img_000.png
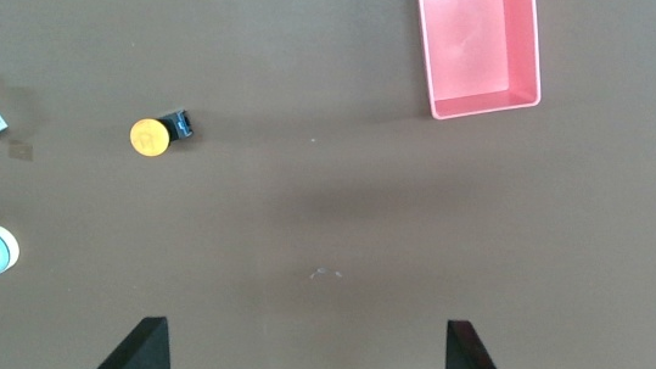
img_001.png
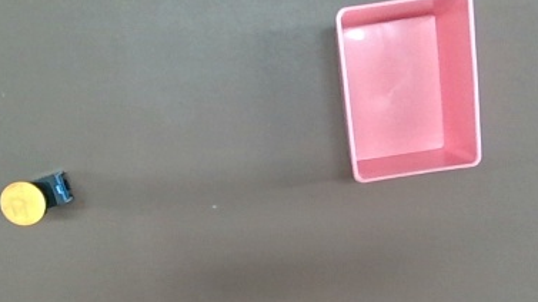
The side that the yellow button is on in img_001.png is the left.
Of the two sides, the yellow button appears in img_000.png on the left.
